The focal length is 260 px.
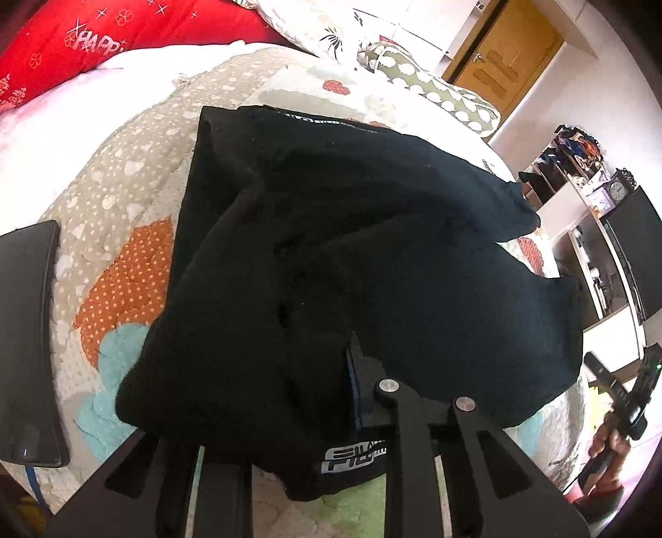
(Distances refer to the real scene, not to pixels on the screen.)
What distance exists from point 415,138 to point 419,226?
196mm

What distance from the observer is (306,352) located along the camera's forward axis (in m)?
0.104

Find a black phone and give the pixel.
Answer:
(25, 343)

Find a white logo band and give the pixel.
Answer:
(352, 457)

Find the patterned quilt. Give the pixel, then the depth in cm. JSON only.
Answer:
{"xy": [123, 198], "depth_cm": 13.9}

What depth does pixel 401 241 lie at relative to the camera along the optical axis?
0.613 ft

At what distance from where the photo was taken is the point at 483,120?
1.690 ft

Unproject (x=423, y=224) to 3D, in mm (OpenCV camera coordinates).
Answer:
(93, -41, 208)

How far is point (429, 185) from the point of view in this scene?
0.794ft

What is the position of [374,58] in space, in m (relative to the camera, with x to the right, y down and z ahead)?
(0.143, -0.536, 0.470)

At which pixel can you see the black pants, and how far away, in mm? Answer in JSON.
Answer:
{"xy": [372, 257], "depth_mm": 168}

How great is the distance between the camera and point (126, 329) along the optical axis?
101 mm

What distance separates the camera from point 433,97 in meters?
0.509

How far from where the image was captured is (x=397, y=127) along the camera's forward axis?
34.0 cm

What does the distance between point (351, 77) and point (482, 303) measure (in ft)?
1.526

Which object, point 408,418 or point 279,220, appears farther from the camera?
point 279,220

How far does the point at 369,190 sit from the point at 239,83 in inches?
9.83

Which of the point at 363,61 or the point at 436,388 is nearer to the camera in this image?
the point at 436,388

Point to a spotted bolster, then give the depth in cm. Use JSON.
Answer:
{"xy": [435, 95], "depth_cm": 50.5}

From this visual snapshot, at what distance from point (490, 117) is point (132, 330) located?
2.783 feet

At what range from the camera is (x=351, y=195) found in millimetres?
193

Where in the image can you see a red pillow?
[83,37]
